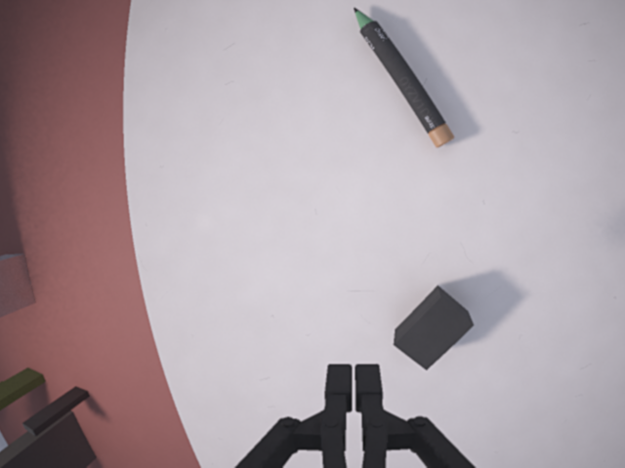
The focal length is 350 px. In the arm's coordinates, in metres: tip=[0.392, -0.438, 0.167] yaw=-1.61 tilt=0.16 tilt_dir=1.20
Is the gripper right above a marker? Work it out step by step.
Marker: at (404, 80)
Where the gripper would land: (375, 296)
Gap right in the picture: about 0.019 m
Gap up in the picture: about 0.151 m
Picture right, in the arm's axes = (cos(yaw), sin(yaw)) = (cos(-1.61), sin(-1.61)) = (-0.039, -0.999)
Picture up, in the arm's axes = (-sin(yaw), cos(yaw)) = (0.999, -0.039)
Move = gap right * picture right + gap up * picture up = 0.019 * (-0.039, -0.999) + 0.151 * (0.999, -0.039) = (0.150, -0.025) m
Goal = tip + move = (0.392, -0.438) + (0.150, -0.025) = (0.542, -0.463) m
Length of the move = sqrt(0.150^2 + (-0.025)^2) = 0.152 m
Lined up (within 0.02 m)? 0.152 >= 0.02, so no
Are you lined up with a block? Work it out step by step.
Block: at (433, 328)
Where the gripper would land: (375, 296)
Gap right in the picture: about 0.041 m
Gap up in the picture: about -0.011 m
Picture right, in the arm's axes = (cos(yaw), sin(yaw)) = (cos(-1.61), sin(-1.61)) = (-0.039, -0.999)
Picture up, in the arm's axes = (-sin(yaw), cos(yaw)) = (0.999, -0.039)
Move = gap right * picture right + gap up * picture up = 0.041 * (-0.039, -0.999) + (-0.011) * (0.999, -0.039) = (-0.013, -0.041) m
Goal = tip + move = (0.392, -0.438) + (-0.013, -0.041) = (0.379, -0.479) m
Length of the move = sqrt((-0.013)^2 + (-0.041)^2) = 0.043 m
Lined up (within 0.02 m)? 0.043 >= 0.02, so no
